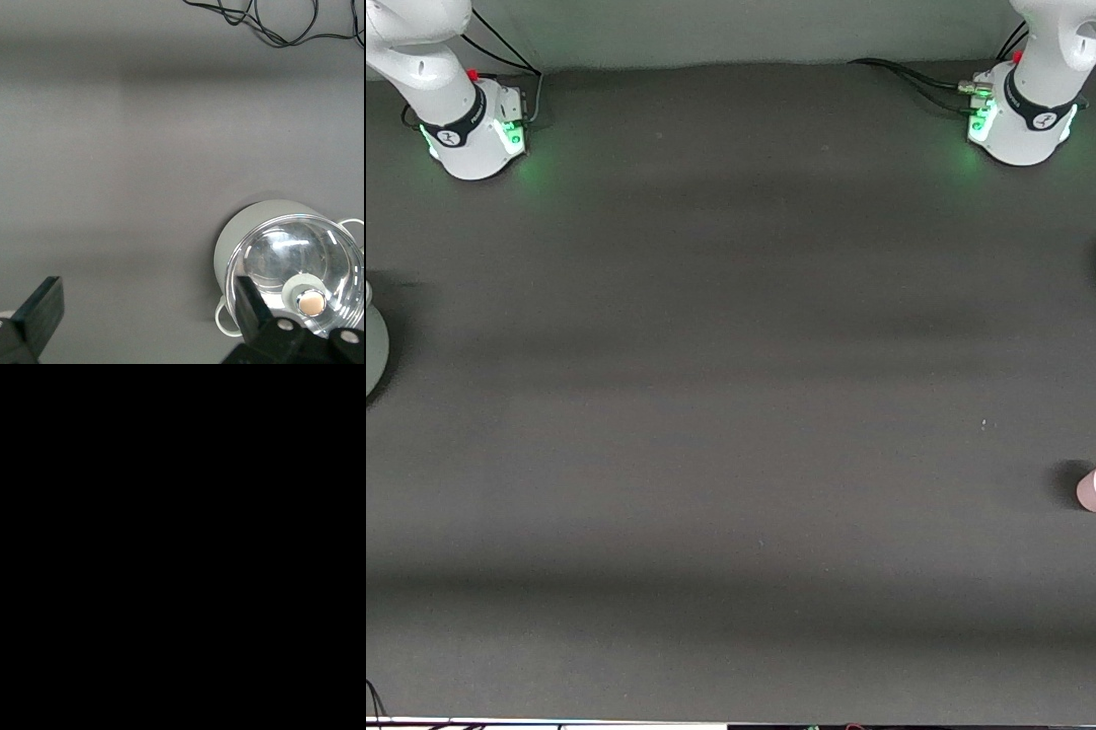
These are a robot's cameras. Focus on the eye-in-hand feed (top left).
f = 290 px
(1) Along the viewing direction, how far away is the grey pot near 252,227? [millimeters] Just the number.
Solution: 492
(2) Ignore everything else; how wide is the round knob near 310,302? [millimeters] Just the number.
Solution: 39
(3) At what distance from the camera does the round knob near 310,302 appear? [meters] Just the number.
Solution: 0.425
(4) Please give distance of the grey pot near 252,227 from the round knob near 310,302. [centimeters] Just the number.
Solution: 13.7
